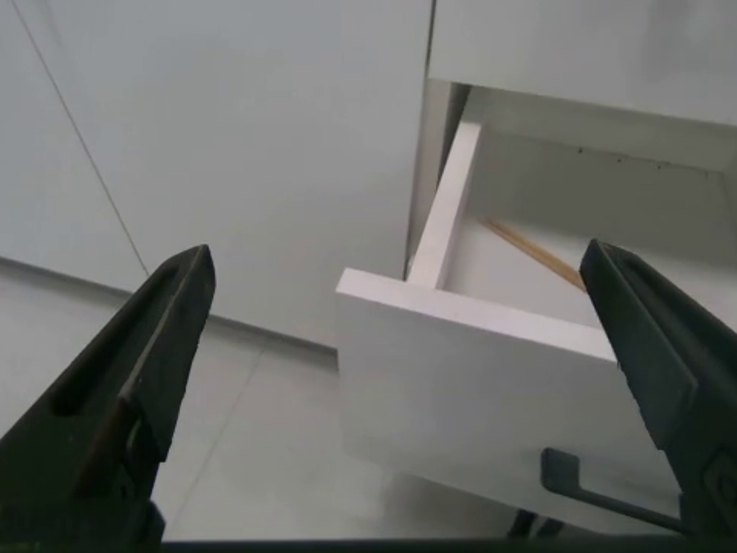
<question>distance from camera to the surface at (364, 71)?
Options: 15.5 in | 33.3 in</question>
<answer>15.5 in</answer>
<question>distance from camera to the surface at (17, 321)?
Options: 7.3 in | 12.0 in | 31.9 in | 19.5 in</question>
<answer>31.9 in</answer>
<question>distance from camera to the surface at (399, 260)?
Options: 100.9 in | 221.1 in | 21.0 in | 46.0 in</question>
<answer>21.0 in</answer>
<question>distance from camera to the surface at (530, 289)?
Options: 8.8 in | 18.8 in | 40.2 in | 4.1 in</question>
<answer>18.8 in</answer>
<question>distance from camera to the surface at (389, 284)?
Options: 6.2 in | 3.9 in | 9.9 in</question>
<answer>9.9 in</answer>
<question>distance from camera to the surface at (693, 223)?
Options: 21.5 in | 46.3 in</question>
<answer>21.5 in</answer>
